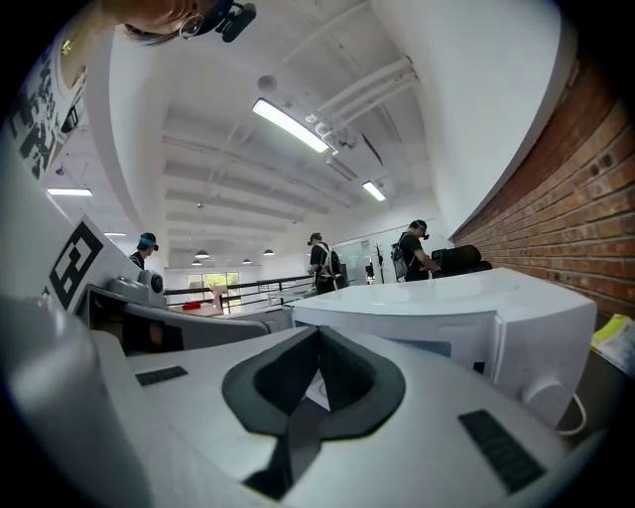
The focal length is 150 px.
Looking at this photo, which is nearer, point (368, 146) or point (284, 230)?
point (368, 146)

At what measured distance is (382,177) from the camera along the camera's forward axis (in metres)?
3.233

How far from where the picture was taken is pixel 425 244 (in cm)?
363.2

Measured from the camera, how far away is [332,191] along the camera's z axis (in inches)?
165.54

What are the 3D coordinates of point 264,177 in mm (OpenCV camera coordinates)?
(-1343, -1794, 3251)

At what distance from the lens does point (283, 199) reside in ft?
13.764

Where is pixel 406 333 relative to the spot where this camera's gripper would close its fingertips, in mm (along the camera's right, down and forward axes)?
(108, 43, 41)

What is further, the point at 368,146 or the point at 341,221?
the point at 341,221

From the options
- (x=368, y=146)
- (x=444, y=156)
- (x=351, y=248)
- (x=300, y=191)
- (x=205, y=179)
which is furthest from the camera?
(x=351, y=248)

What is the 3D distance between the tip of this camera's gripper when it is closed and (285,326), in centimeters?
22.8

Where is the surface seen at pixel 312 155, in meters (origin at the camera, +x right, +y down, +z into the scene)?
(-0.168, -1.973, 2.742)

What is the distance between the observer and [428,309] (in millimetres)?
143

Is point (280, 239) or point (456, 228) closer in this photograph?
point (456, 228)

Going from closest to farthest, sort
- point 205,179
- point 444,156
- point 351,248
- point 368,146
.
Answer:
point 444,156 → point 368,146 → point 205,179 → point 351,248

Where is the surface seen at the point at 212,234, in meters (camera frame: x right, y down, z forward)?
(-3.882, -0.614, 4.703)

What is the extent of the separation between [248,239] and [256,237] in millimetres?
318

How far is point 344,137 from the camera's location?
1.942 m

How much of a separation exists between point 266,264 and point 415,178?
5315mm

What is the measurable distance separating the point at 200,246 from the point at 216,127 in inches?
179.02

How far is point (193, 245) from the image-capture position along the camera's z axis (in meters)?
4.578

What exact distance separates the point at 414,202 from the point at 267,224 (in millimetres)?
4926

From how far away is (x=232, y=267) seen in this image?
16.003ft

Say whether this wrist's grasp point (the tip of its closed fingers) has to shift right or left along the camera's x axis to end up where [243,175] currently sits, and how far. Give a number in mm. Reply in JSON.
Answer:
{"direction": "left", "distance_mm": 1764}

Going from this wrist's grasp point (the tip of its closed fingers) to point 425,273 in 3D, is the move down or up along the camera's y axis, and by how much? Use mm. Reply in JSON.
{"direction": "down", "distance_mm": 192}

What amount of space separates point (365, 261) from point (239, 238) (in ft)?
15.281

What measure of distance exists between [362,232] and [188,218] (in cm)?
553.5

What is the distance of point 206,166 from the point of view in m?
2.388
